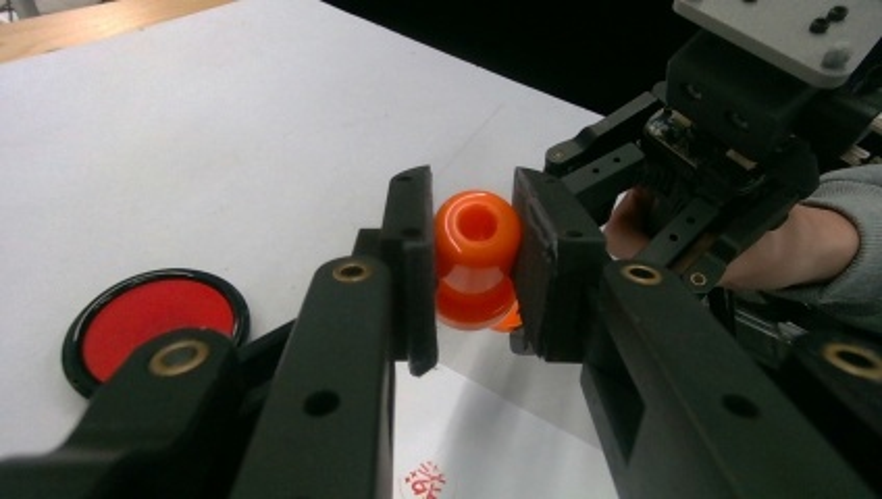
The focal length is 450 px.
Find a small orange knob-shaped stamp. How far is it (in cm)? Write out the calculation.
Location: (475, 219)
Endpoints: (477, 192), (477, 327)
Apparent span = 327 - 192 = 135 px
Real span ≈ 3.1 cm
Distance = focal length × real span / apparent span = 450 × 3.1 / 135 = 10.3 cm
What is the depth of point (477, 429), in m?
0.199
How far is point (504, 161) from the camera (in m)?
0.367
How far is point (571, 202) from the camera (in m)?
0.094
